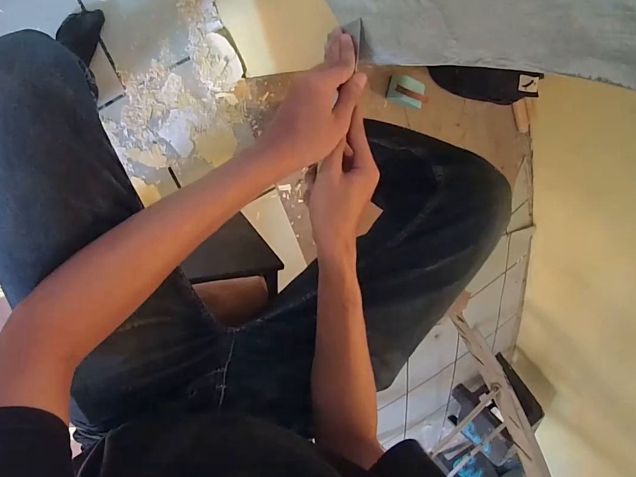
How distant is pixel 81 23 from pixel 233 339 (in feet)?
2.154

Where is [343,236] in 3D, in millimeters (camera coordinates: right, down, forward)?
(24, -2, 353)

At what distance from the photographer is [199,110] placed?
2.374 feet

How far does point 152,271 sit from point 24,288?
115 mm

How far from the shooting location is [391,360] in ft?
1.513

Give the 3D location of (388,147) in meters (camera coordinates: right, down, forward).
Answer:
(0.114, -0.138, 0.561)

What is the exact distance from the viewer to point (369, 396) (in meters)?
0.394

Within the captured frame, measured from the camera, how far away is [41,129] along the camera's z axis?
18.4 cm

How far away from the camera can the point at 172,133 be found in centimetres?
71.5

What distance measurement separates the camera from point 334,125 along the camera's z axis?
1.066 ft

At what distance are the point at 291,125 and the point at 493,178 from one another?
0.996 feet

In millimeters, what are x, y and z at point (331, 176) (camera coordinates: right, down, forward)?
(13, -57, 343)

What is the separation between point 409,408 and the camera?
5.029 feet

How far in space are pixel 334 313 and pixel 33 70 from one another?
0.335 metres

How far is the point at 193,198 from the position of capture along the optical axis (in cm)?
27.7

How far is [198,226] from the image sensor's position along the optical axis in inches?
11.16
